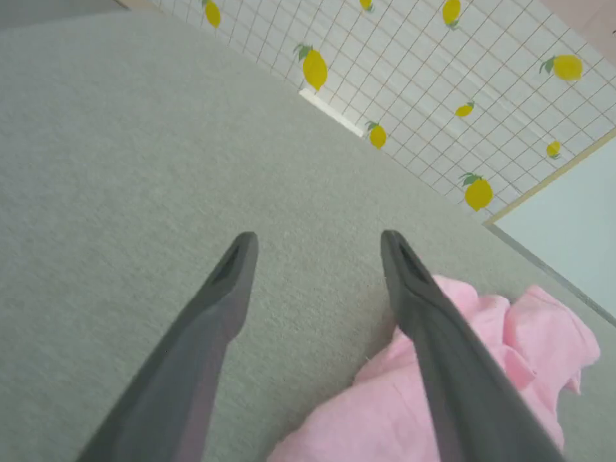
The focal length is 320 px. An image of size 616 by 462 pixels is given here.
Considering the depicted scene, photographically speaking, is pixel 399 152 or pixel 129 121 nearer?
pixel 129 121

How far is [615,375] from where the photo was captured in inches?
14.85

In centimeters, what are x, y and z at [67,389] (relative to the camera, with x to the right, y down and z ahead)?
(-11.2, 7.4, 14.7)

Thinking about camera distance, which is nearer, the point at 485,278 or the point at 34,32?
the point at 34,32

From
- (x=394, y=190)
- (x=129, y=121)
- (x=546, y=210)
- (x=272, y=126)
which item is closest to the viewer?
(x=129, y=121)

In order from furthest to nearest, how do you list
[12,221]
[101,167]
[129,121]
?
[129,121]
[101,167]
[12,221]

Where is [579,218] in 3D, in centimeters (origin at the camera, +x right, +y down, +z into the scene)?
(80.3, -3.5, 93.1)

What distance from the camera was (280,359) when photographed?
0.197 metres

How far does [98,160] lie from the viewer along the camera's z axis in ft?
0.700

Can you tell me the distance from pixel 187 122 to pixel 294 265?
0.502 feet

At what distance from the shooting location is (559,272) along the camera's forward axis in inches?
41.46

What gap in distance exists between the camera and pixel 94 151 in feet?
0.709

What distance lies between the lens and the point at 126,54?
290mm

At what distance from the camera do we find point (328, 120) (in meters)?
0.402

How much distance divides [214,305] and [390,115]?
81.9 centimetres

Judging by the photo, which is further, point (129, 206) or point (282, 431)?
point (129, 206)

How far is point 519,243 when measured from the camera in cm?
104.2

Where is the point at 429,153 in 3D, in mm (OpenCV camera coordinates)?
(313, -202, 823)

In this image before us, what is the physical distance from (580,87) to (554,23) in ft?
0.467

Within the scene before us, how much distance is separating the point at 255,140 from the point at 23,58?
0.192 m

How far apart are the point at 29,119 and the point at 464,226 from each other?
1.439 ft

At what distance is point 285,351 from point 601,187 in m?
1.073

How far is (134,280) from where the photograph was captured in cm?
18.3
